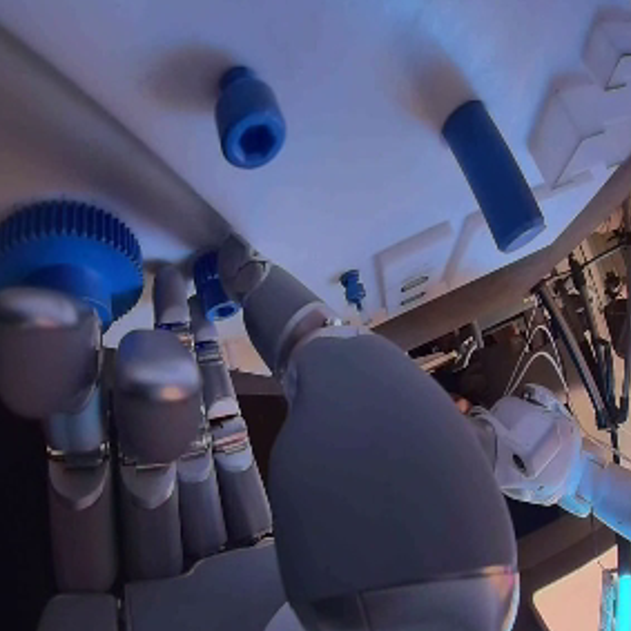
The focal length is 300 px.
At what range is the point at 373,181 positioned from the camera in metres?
0.127

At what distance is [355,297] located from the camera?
0.207 m

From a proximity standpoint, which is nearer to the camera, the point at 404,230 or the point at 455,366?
the point at 404,230

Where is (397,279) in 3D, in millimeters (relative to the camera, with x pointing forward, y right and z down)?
(239, 66, -23)

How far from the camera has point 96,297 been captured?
86 mm

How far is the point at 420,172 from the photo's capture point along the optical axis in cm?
13.0

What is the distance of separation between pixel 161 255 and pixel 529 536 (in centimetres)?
320.8

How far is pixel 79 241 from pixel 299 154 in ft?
0.246

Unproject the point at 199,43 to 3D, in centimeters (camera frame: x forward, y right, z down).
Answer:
(5.6, -2.4, -5.1)

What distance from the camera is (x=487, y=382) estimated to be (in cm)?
157.7

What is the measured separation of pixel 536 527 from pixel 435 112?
3.166 m

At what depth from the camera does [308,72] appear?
72 millimetres

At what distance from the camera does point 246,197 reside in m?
0.110

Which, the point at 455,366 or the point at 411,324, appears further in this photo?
the point at 455,366

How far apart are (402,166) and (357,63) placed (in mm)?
55

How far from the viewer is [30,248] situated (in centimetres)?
6.4

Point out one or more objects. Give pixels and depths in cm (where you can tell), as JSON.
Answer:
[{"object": "blue toothed gear", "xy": [61, 257], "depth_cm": 7.3}, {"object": "blue bar", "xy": [489, 175]}]
